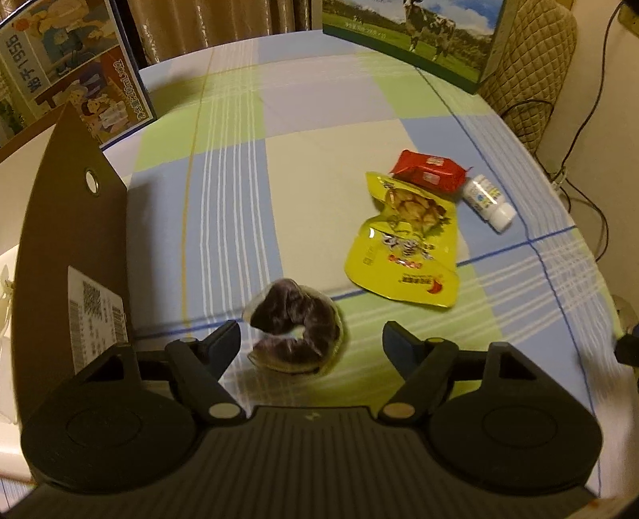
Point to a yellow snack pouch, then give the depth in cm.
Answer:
(403,248), 20.3 cm

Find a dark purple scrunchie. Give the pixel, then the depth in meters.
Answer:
(295, 331), 0.169 meters

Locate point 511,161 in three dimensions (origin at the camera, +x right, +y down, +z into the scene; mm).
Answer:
(219, -101, 266)

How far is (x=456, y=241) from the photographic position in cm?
20.5

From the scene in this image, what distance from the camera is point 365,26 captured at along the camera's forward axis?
346 millimetres

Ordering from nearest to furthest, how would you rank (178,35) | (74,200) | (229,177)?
(74,200) < (229,177) < (178,35)

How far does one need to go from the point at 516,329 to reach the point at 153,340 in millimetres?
273

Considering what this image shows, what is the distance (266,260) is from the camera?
8.49 inches

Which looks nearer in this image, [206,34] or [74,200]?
[74,200]

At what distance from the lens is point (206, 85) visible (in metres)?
0.332

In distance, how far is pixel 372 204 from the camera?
23.7cm

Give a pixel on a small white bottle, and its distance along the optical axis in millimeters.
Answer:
(489, 199), 211 millimeters

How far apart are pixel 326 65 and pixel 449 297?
13.25 inches

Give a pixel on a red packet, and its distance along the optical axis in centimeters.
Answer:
(429,171), 22.3 centimeters

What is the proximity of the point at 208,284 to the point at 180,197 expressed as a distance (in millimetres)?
93

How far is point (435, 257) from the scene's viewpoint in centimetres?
20.2

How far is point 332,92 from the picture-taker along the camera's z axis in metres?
0.313

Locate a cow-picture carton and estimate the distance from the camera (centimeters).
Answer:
(415, 36), 31.0 centimeters

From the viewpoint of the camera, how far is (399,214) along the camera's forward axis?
21.0 centimetres

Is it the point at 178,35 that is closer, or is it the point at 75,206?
the point at 75,206

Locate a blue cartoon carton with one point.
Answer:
(67, 67)

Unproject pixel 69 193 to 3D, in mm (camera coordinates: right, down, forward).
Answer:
(-158, -38, 141)

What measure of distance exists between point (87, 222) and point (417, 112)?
33.6 cm
